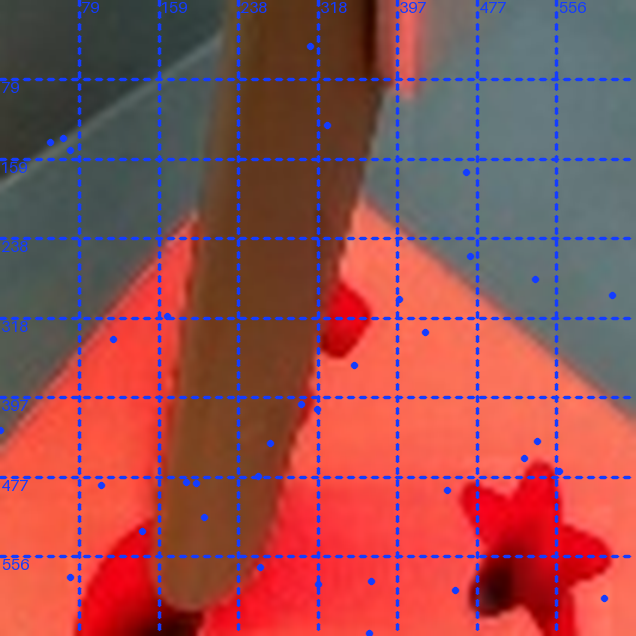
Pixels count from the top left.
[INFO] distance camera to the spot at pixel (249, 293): 16.5 cm.
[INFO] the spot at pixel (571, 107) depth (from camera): 38.3 cm.
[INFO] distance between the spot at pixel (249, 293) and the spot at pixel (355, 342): 12.0 cm.
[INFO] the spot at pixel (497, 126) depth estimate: 37.4 cm.
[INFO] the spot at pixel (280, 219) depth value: 15.6 cm.
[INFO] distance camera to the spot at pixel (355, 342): 28.3 cm.
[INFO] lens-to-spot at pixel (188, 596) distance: 21.4 cm.
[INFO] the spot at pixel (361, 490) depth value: 24.7 cm.
